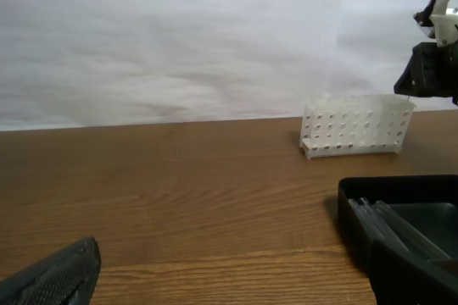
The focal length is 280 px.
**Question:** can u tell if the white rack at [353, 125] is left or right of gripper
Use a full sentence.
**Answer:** From the hand's current position, the white rack is to the right.

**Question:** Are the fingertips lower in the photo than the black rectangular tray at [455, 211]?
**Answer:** Yes.

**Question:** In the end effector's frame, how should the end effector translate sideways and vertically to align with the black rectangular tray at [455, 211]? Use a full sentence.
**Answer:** In gripper coordinates, pointing the fingers straight at the black rectangular tray at [455, 211] calls for a shift of 28.3 cm to the right and 15.7 cm down.

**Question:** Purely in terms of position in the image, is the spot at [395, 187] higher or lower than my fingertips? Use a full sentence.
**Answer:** The spot at [395, 187] is higher in the image.

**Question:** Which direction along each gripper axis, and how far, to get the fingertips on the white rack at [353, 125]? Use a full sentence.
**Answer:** The hand-frame displacement from the fingertips to the white rack at [353, 125] is 18.3 cm to the right, 9.3 cm down and 38.0 cm forward.

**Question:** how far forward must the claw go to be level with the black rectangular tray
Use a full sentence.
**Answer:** The forward offset of the black rectangular tray from the gripper's fingertips along the approach axis is 23.8 cm.

